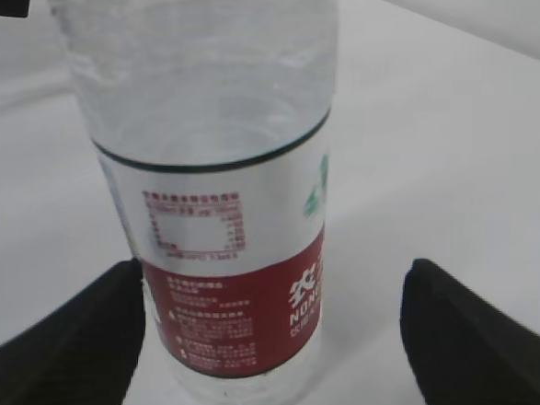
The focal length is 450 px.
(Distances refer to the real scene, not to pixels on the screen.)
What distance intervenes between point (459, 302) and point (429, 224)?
0.173 meters

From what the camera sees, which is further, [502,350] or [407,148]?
[407,148]

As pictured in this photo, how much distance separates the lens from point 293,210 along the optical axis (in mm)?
117

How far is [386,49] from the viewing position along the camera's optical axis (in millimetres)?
429

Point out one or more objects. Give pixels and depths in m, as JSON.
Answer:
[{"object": "bottle", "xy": [219, 189], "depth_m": 0.102}]

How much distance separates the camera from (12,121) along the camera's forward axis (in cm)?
37.3

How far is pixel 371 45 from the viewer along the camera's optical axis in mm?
439

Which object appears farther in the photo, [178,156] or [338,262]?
[338,262]

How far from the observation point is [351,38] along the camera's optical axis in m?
0.455

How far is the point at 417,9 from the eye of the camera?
50.8 cm

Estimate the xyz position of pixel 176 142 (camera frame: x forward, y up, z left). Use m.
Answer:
(0.096, 0.013, 0.020)

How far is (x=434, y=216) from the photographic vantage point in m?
0.258

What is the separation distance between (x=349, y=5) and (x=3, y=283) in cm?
46.0

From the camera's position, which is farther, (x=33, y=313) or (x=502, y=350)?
(x=33, y=313)

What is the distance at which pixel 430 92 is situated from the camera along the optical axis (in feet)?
1.189

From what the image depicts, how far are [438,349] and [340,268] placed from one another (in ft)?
0.466

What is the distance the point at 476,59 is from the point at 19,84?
0.419 meters

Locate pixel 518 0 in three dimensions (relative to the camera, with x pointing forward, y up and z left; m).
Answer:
(0.396, 0.181, -0.222)
